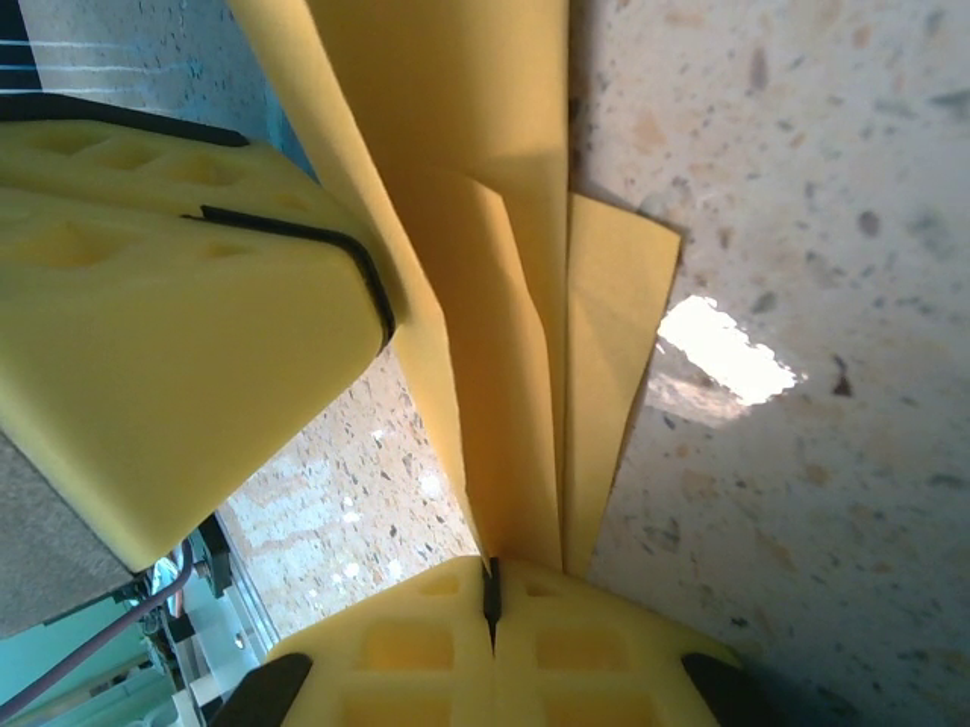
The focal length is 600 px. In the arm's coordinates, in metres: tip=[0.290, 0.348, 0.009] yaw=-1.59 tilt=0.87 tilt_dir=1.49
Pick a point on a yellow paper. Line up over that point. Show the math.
Yellow paper: pixel (622, 253)
Where the gripper would land: (510, 580)
Error right in the picture ≈ 0.018 m
Error up in the picture ≈ 0.055 m
Picture right, in the arm's axes = (cos(yaw), sin(yaw)) = (cos(-1.59), sin(-1.59)) = (-0.019, -1.000)
Picture up, in the arm's axes = (-sin(yaw), cos(yaw)) = (1.000, -0.019)
Move = error right × picture right + error up × picture up = 0.018 × (-0.019, -1.000) + 0.055 × (1.000, -0.019) = (0.055, -0.019) m
Target = tip + move = (0.290, 0.348) + (0.055, -0.019) = (0.345, 0.329) m
Length of the move = √(0.055² + (-0.019)²) = 0.058 m
Lined up before the move (within 0.02 m)? 0.058 ≥ 0.02, so no
